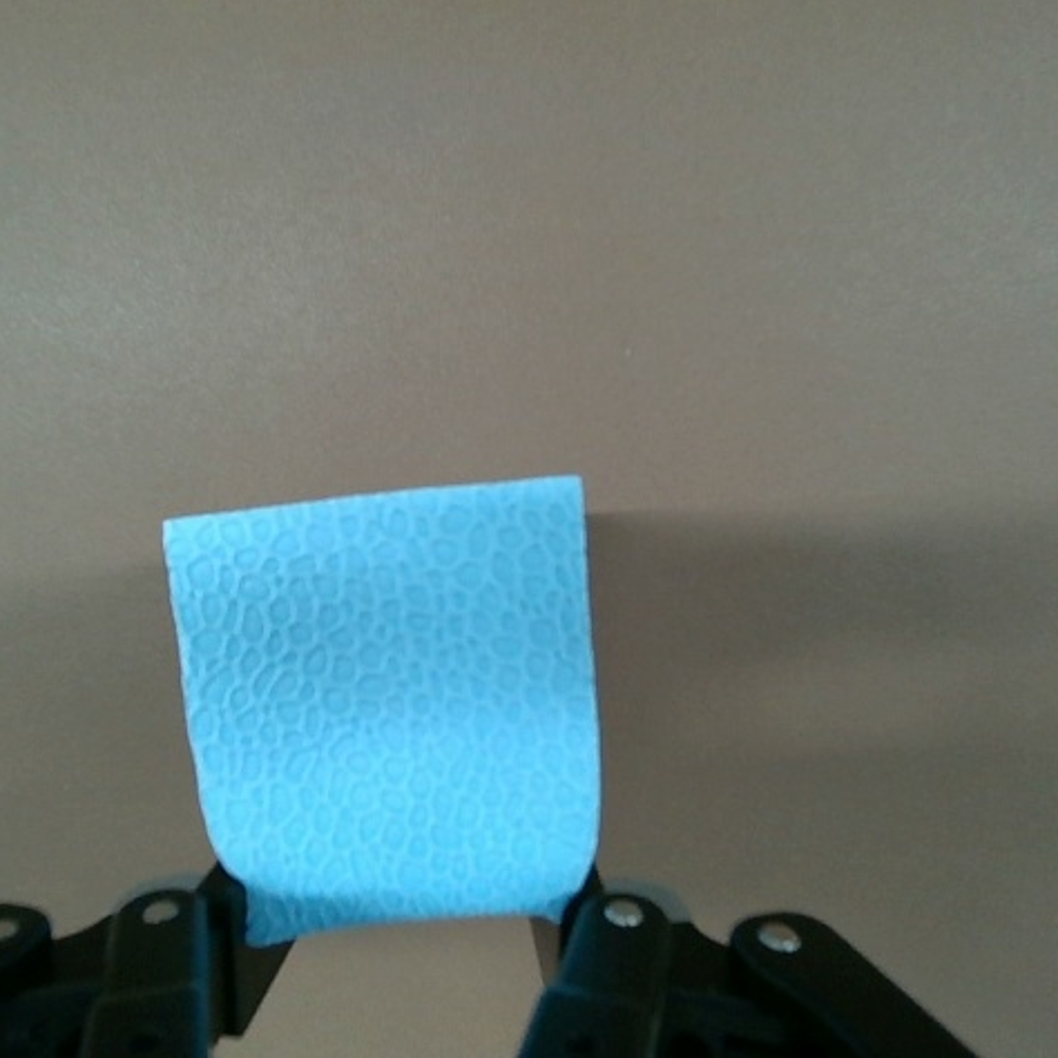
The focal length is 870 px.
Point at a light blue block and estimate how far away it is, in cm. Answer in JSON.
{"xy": [389, 661], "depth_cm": 11.9}
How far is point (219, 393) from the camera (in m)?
0.21
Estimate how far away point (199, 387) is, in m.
0.21
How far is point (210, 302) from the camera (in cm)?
20.8
